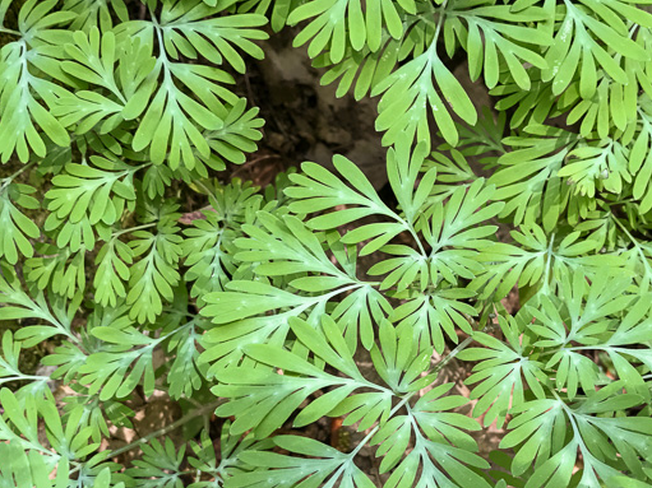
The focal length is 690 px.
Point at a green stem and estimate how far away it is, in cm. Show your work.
Pixel: (163, 430)
Endpoints: (98, 461), (223, 400)
Apparent span = sqrt((223 - 98)**2 + (461 - 400)**2) = 139 px
Actual span ~ 4.3 cm
Depth = focal length * actual span / apparent span = 690 * 4.3 / 139 = 21.3 cm
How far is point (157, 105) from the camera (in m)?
0.182
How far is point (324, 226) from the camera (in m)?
0.171
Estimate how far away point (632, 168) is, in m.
0.192
